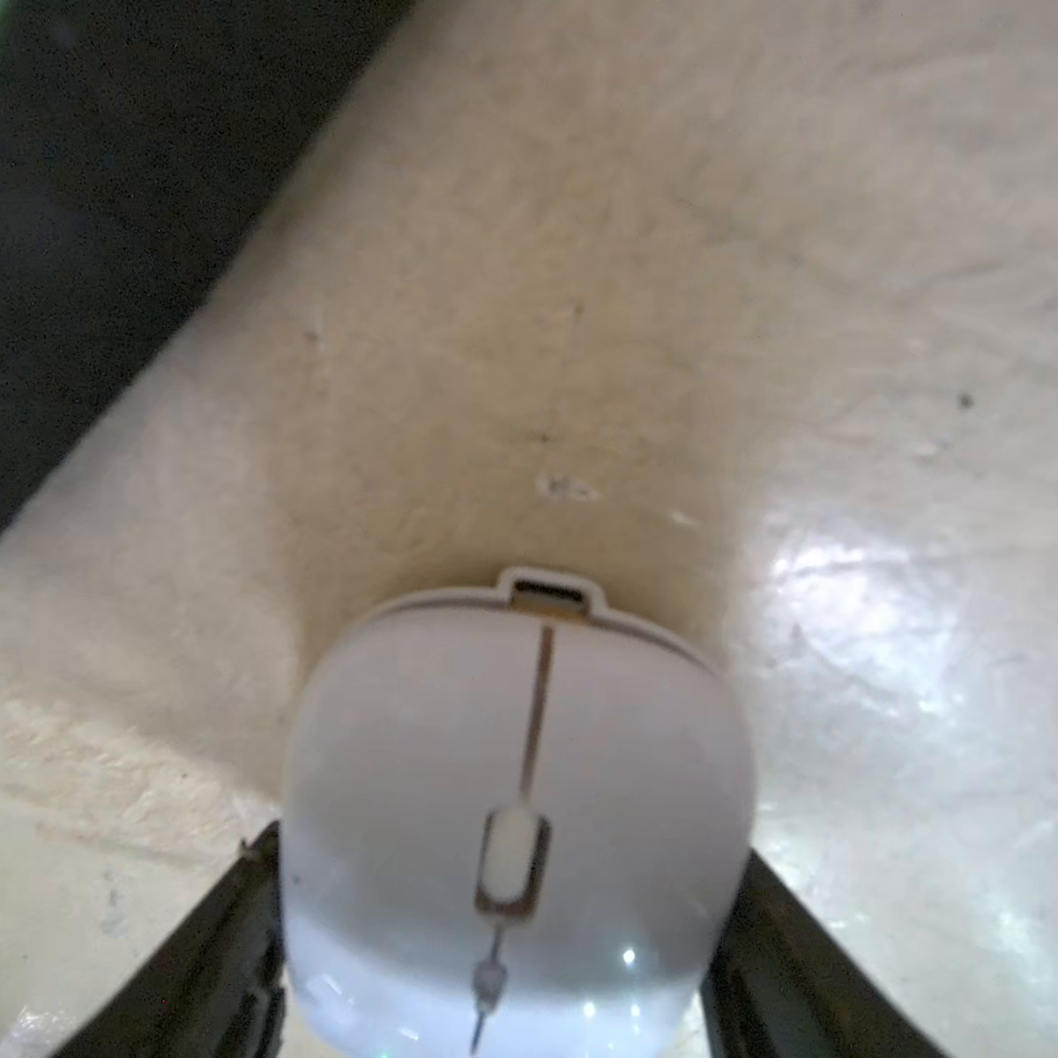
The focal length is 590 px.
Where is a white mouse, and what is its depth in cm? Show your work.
Location: (521, 732)
Endpoints: (283, 813), (749, 813)
Apparent size = 749 - 283 = 466 px
Physical size ~ 5.6 cm
Distance = focal length * physical size / apparent size = 590 * 5.6 / 466 = 7.1 cm
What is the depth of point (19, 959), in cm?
14.2
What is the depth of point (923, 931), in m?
0.103
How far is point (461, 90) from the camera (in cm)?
5.1
